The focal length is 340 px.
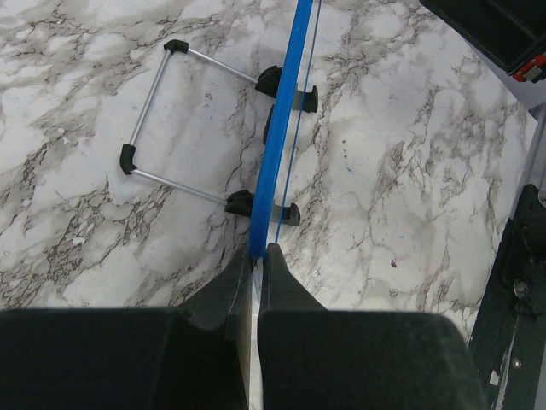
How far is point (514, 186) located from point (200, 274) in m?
0.508

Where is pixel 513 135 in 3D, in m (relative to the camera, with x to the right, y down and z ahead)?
(0.404, -0.125, 0.563)

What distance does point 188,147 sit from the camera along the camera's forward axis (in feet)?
1.049

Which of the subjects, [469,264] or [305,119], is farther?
[469,264]

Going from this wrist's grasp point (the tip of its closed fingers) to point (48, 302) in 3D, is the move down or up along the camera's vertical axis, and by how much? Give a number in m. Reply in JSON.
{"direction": "down", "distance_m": 0.050}

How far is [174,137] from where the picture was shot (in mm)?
316

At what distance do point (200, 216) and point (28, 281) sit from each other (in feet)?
0.451

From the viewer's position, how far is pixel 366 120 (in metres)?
0.429

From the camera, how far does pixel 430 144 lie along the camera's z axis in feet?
1.532

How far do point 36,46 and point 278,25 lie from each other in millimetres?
259

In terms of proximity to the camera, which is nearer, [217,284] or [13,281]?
[217,284]

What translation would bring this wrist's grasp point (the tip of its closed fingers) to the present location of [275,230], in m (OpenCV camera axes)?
(0.006, 0.002, 0.184)

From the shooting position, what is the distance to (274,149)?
114 millimetres

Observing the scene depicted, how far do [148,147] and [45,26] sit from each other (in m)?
0.138

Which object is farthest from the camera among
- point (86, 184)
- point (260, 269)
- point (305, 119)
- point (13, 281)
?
point (305, 119)

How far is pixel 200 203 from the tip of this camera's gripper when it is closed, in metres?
0.174

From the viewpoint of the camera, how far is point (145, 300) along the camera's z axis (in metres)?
0.270

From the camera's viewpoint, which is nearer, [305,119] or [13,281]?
[13,281]

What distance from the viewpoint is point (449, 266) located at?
0.420 m

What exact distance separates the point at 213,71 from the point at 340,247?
0.232 meters

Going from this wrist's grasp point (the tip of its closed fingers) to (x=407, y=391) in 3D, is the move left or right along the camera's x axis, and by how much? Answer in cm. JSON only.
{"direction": "right", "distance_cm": 1.9}

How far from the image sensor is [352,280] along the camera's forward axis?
1.169 feet

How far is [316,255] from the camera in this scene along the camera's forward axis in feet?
1.135

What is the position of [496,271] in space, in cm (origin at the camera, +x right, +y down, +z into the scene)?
(30.2, 8.5, 45.3)

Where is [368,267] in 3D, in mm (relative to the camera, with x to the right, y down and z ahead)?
(102, 65, 369)

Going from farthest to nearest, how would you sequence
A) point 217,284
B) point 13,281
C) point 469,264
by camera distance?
point 469,264, point 13,281, point 217,284

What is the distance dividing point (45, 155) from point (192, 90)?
14.6 cm
